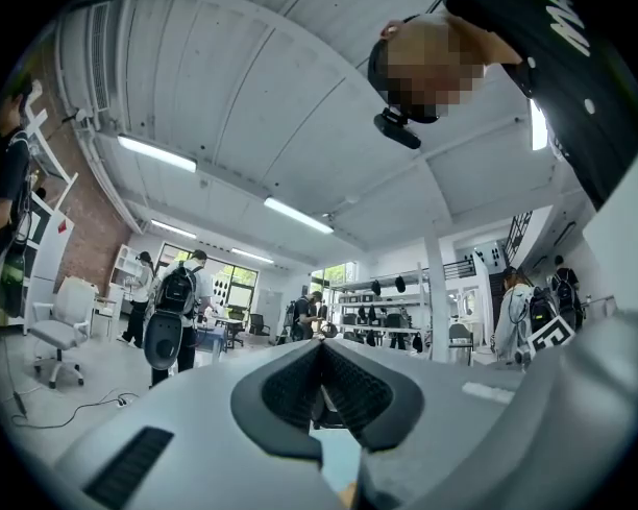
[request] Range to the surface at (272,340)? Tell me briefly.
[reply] Maybe 488 cm.
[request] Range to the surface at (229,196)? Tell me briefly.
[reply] Maybe 252 cm.
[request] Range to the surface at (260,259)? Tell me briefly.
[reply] Maybe 435 cm.
